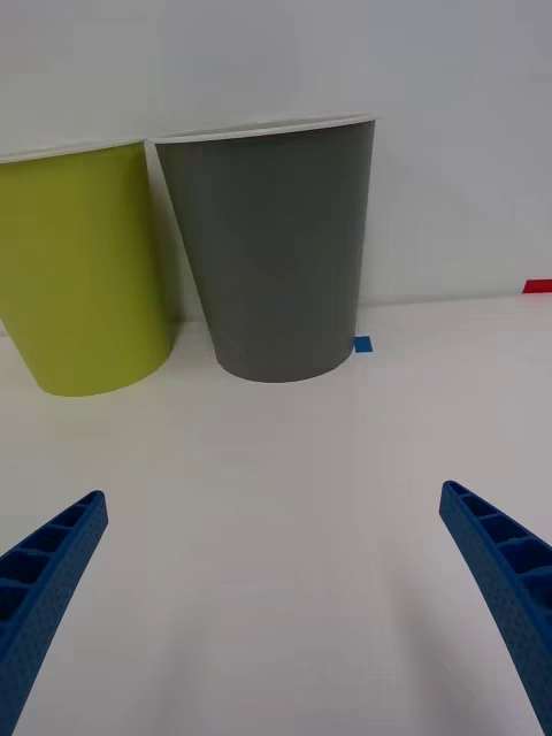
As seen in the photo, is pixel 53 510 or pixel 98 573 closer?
pixel 98 573

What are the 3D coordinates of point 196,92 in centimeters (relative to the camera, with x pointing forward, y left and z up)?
(48.1, 8.1, 30.0)

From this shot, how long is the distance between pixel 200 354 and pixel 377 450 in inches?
9.91

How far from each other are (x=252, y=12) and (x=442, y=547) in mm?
510

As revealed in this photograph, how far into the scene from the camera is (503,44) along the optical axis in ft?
1.48

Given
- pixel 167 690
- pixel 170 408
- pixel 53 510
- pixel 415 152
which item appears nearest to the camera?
pixel 167 690

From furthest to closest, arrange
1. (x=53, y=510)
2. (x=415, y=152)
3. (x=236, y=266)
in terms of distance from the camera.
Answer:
(x=415, y=152) → (x=236, y=266) → (x=53, y=510)

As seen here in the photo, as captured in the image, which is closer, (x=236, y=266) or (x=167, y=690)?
(x=167, y=690)

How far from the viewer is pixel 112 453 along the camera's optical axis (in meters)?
0.38

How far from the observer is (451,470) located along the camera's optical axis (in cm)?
33.0

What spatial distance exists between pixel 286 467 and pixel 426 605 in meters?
0.14

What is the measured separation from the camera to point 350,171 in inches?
14.37

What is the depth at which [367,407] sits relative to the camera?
1.338 ft

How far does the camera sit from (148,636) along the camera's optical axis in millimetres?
243

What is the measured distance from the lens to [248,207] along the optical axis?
0.35m

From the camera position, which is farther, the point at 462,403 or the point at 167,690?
the point at 462,403

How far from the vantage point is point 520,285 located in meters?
0.58

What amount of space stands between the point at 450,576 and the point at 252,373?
263mm

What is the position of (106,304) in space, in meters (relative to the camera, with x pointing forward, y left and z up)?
(0.429, 0.156, 0.064)

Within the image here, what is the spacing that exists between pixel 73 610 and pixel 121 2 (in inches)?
21.16

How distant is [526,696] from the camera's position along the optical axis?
0.670 ft

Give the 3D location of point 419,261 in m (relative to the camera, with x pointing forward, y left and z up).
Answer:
(0.572, -0.188, 0.140)

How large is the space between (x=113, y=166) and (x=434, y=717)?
1.405 ft
